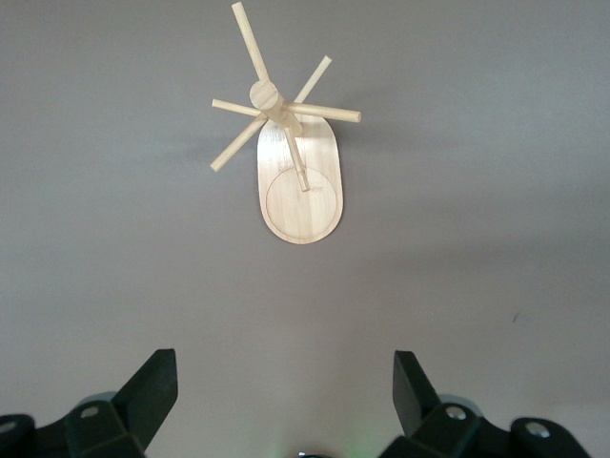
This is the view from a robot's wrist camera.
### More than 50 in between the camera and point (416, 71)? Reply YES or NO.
NO

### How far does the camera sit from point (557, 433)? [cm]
9.4 cm

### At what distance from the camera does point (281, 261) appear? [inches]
25.1 in

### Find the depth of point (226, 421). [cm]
69.4 cm

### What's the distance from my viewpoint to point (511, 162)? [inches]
23.5 in

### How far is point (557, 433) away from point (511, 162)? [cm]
59.3 cm

